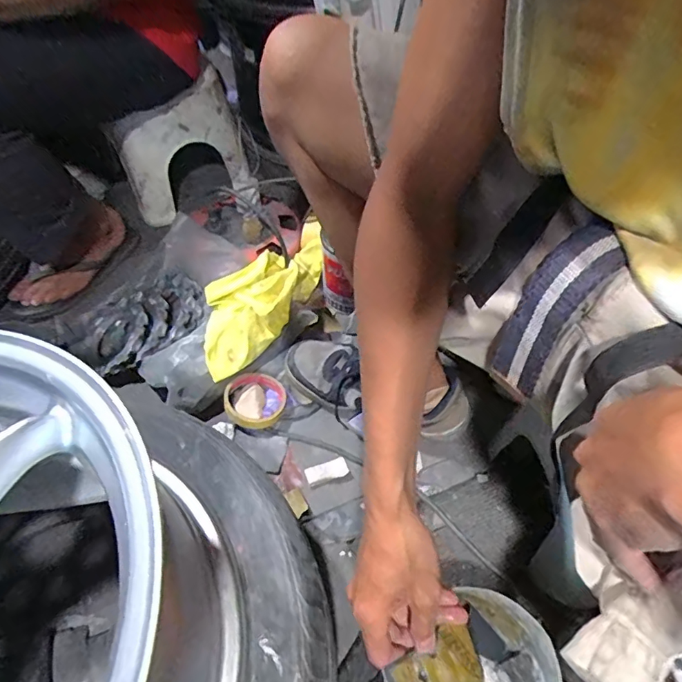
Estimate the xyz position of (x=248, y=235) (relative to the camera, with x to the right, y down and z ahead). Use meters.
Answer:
(-0.145, -0.166, 0.780)

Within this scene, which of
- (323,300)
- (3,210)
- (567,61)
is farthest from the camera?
(323,300)

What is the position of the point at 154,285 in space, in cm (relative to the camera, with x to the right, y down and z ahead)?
(-29.8, -8.8, 79.0)

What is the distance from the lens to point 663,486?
0.619 ft

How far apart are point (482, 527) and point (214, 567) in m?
0.327

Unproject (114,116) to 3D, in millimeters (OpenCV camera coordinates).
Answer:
(-393, -388, 862)

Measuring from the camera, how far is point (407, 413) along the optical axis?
0.383 m

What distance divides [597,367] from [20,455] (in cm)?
36.6

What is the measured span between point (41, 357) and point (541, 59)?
352 mm

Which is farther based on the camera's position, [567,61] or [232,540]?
[232,540]

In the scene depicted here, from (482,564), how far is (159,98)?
897 millimetres

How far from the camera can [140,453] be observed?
29.1 cm

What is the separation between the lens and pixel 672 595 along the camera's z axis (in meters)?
0.272

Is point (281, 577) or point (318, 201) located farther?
point (318, 201)

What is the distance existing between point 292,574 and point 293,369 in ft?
1.059

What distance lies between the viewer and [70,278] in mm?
807

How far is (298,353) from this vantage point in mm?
709

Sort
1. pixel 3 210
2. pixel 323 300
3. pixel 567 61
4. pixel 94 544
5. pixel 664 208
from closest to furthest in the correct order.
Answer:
pixel 567 61 < pixel 664 208 < pixel 94 544 < pixel 3 210 < pixel 323 300

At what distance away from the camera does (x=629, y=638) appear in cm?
29.8

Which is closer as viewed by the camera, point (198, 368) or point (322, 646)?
point (322, 646)

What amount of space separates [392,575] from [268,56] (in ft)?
1.429

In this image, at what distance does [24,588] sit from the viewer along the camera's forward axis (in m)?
0.562

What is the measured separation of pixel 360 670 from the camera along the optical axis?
501 millimetres
